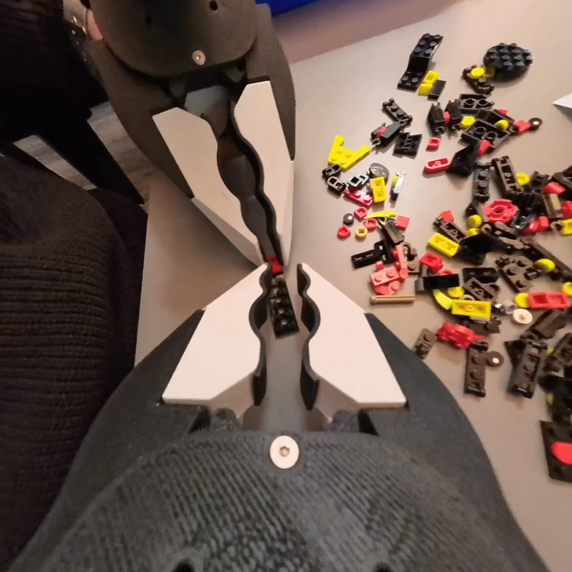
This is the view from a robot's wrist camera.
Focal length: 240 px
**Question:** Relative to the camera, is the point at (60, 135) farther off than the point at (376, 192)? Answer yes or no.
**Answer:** yes

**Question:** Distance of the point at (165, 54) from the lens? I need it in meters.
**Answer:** 0.109 m

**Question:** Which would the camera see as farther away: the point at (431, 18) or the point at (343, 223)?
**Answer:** the point at (431, 18)

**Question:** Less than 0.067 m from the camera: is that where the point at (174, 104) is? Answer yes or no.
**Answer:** no

